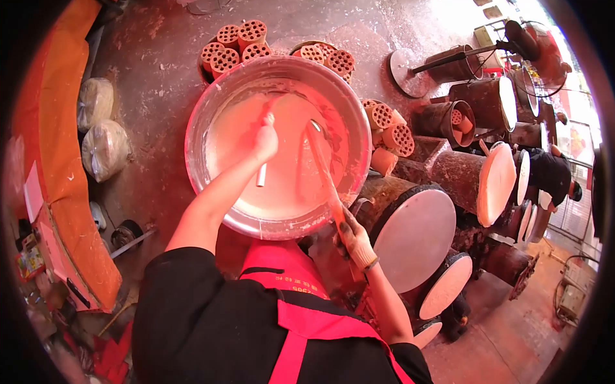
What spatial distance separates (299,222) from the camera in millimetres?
620

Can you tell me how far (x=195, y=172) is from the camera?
1.597 feet

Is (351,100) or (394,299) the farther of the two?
(351,100)

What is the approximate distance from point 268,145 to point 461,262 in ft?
3.081

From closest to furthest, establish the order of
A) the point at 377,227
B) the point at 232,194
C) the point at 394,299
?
the point at 232,194 < the point at 394,299 < the point at 377,227

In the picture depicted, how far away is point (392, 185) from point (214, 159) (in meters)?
0.601

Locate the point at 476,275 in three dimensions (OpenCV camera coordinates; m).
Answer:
(1.969, 0.965, 1.520)

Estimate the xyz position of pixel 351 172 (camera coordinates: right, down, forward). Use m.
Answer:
(0.140, -0.060, 0.615)

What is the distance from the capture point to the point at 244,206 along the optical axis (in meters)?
0.639

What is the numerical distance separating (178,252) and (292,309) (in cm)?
15.7

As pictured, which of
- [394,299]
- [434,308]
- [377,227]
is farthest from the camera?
[434,308]

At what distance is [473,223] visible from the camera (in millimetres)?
1444

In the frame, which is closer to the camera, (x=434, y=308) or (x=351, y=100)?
(x=351, y=100)

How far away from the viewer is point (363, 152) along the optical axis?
0.568 m

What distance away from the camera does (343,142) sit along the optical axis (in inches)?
25.55

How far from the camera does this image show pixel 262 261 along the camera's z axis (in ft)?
1.690

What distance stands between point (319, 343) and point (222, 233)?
1.138m

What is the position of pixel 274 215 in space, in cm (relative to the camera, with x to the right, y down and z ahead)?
(-11.4, 8.4, 68.5)

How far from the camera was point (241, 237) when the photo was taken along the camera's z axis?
122.6cm

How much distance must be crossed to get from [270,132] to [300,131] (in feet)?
0.520

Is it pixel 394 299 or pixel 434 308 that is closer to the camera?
pixel 394 299

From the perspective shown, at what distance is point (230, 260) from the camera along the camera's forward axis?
1.258 metres

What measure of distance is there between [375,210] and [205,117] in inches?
22.52
